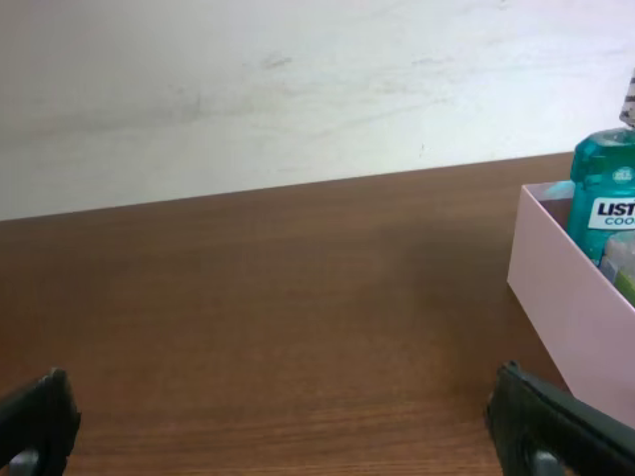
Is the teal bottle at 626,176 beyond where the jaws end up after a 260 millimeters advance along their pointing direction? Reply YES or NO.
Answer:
NO.
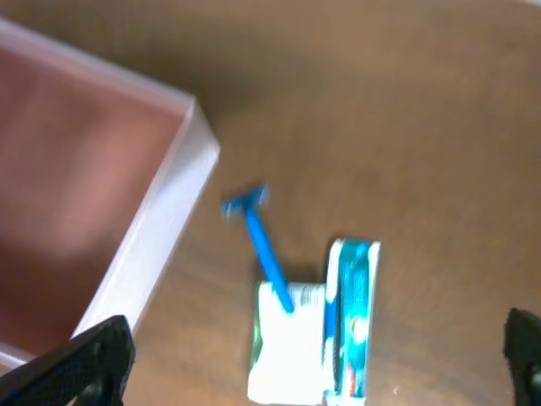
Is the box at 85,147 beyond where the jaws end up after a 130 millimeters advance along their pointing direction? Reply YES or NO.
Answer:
YES.
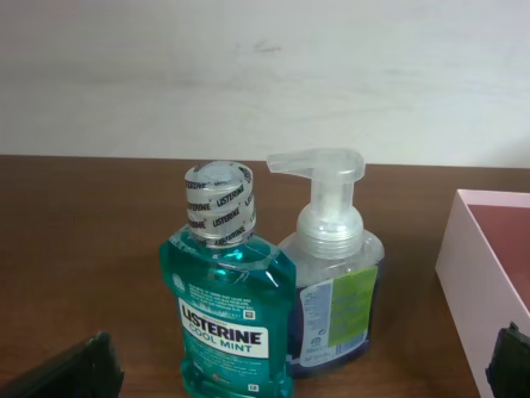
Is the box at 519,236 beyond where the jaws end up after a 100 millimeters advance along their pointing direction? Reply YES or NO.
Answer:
YES.
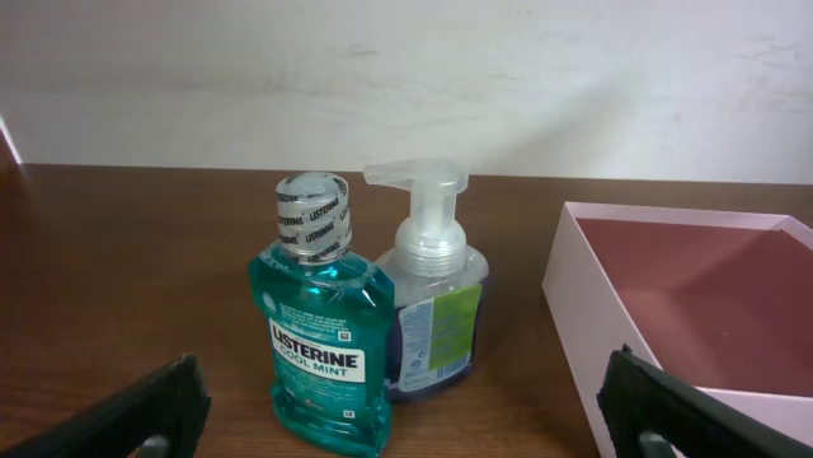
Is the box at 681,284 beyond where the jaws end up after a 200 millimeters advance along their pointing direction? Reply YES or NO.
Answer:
YES.
